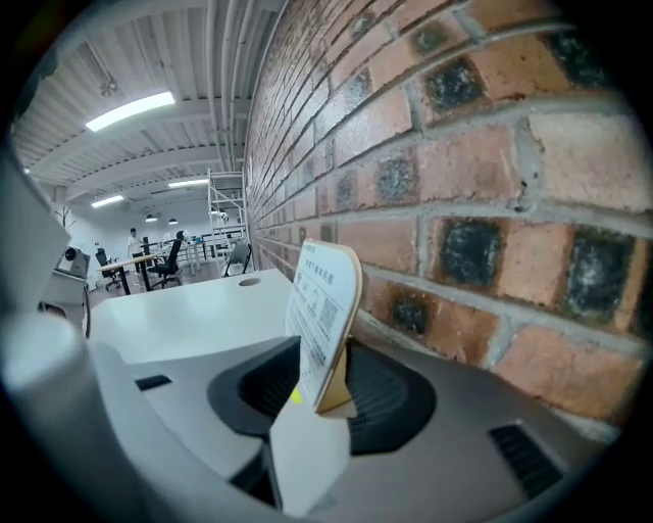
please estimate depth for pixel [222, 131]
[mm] 1646 millimetres
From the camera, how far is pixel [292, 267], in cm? 43.4 centimetres
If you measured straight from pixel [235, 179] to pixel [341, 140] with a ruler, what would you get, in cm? 295.3 centimetres
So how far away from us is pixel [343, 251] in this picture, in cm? 9.6 centimetres
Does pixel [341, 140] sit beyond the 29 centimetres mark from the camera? No
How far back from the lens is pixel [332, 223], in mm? 220 millimetres
